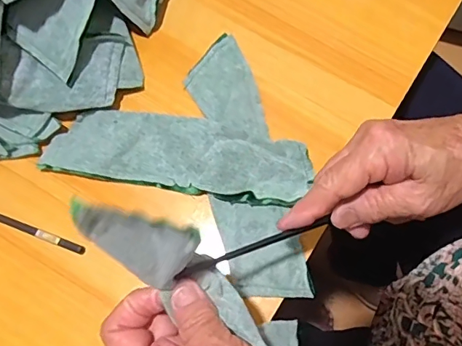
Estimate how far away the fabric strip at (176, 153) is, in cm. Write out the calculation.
Edges: (56, 136), (313, 179)
Real span ≈ 22.1 cm
Span in pixels = sqrt((313 - 56)^2 + (179 - 136)^2) = 261 px
Focal length ≈ 470 px
Depth = focal length * real span / span in pixels = 470 * 22.1 / 261 = 39.8 cm
